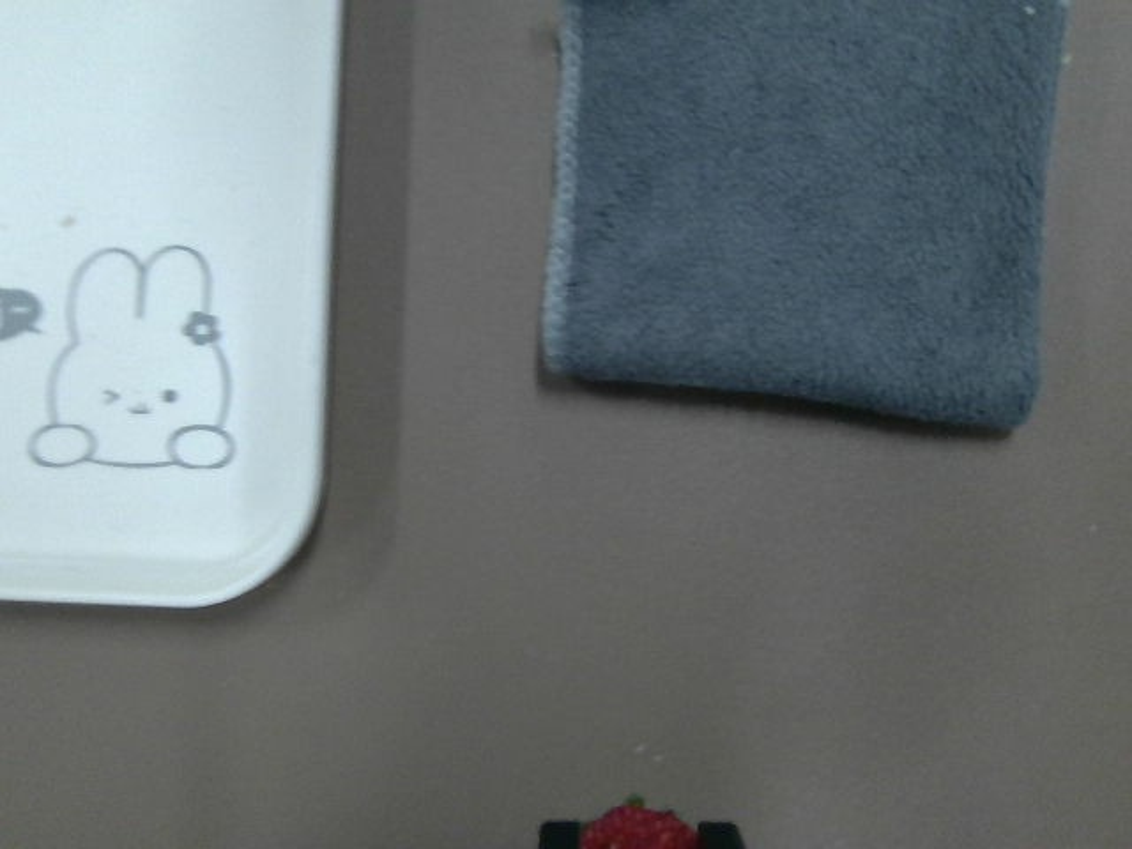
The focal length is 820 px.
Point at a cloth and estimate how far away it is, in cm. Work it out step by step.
Position in the image: (807, 197)
Endpoints: (555, 182), (1042, 217)
Size in the image = √((1042 - 555)² + (217 - 182)²) = 488 px
Physical size ≈ 12.4 cm
Distance = focal length · physical size / size in the image = 820 · 12.4 / 488 = 20.8 cm
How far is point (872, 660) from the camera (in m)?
0.205
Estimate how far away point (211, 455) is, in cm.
22.8
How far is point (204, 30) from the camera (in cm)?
24.0
